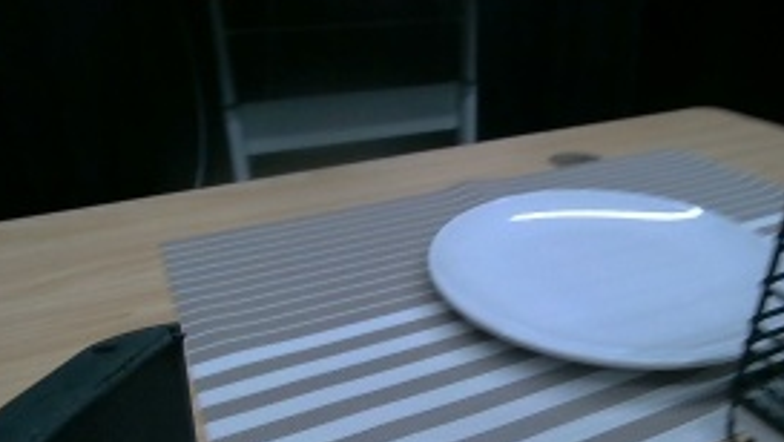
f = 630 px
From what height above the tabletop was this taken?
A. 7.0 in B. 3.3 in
A.
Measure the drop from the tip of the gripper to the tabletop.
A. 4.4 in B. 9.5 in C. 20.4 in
A.
